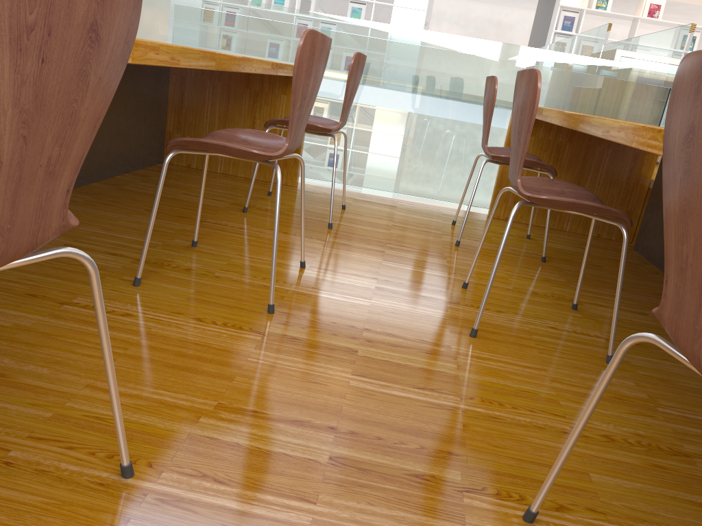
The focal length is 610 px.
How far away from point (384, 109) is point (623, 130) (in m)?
1.95

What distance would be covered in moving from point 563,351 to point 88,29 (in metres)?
1.40

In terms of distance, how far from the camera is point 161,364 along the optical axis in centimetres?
121

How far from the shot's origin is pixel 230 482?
914 millimetres

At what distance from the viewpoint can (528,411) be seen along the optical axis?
1.27 meters

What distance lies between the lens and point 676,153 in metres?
0.68

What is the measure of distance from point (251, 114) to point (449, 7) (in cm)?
1036

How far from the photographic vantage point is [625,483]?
1079mm

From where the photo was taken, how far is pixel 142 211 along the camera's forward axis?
7.44ft

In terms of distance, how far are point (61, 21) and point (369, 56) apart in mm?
2739

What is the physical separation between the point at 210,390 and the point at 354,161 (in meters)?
2.27

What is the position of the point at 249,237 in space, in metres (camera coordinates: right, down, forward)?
(-0.36, -0.09, 2.17)

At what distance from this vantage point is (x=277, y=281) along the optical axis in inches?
70.2

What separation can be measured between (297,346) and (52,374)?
0.51 m

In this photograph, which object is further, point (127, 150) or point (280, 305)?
point (127, 150)

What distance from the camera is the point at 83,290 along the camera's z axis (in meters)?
1.50

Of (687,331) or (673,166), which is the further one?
(673,166)

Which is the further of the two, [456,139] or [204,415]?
[456,139]

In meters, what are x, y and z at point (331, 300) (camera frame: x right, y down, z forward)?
(-0.05, 0.10, 1.71)

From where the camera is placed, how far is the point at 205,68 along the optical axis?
160cm

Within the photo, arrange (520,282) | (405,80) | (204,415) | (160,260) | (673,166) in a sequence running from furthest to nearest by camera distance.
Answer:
(405,80) → (520,282) → (160,260) → (204,415) → (673,166)

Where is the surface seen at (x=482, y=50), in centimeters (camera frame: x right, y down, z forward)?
(161, -261, 745)

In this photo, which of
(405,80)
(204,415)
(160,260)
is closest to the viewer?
(204,415)
